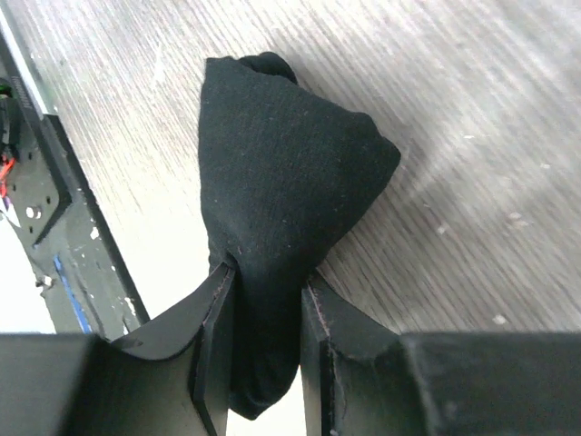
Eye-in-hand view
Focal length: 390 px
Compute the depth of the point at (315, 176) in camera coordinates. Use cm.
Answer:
Depth: 11.0 cm.
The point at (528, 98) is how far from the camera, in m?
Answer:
Maybe 0.121 m.
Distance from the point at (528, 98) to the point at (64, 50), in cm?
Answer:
I'd say 28.1 cm.
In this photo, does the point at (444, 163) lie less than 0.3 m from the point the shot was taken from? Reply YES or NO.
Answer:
YES
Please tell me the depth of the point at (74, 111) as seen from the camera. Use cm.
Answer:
Somewhere near 26.3 cm.
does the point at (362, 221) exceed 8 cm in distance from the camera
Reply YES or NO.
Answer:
YES
